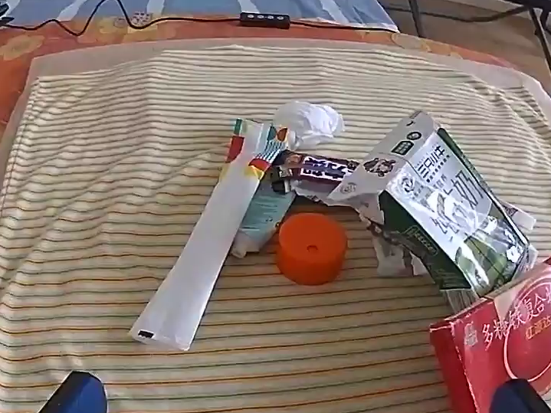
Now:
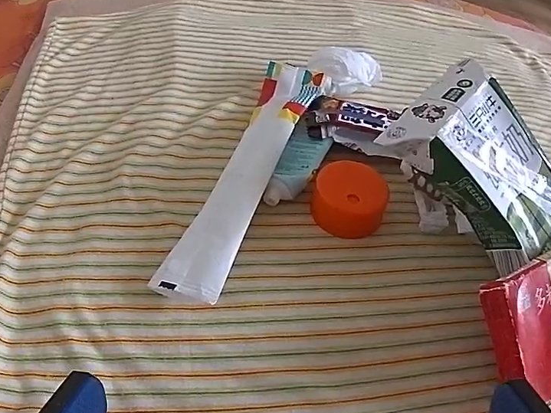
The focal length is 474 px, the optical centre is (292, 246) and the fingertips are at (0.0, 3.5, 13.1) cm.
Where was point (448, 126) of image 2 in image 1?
[396, 179]
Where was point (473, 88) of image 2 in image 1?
[422, 140]
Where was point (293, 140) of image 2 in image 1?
[258, 195]
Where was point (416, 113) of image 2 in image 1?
[367, 168]
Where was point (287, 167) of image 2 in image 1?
[253, 221]
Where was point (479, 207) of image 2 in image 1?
[428, 252]
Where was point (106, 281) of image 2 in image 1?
[91, 331]
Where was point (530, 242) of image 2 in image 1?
[480, 281]
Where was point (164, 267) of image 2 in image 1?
[142, 317]
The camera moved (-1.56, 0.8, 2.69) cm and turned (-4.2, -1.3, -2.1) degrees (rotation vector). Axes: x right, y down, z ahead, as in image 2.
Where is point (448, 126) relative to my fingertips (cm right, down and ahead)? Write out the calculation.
Same point in image 1: (396, 179)
Lens distortion: too large to triangulate
Estimated depth ≈ 24.2 cm
Right of the camera ≈ 8.5 cm
Down from the camera ≈ -6.5 cm
Offset = (right, down, depth) − fingertips = (8.5, -6.5, 24.2) − (0.0, 3.5, 13.1) = (8.5, -10.0, 11.1) cm
Between the fingers? no
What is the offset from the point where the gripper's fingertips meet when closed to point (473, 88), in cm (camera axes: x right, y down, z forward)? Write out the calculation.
Same point in image 1: (422, 140)
Lens distortion: too large to triangulate
Estimated depth ≈ 25.4 cm
Right of the camera ≈ 10.7 cm
Down from the camera ≈ -9.3 cm
Offset = (right, down, depth) − fingertips = (10.7, -9.3, 25.4) − (0.0, 3.5, 13.1) = (10.7, -12.8, 12.3) cm
Between the fingers? no
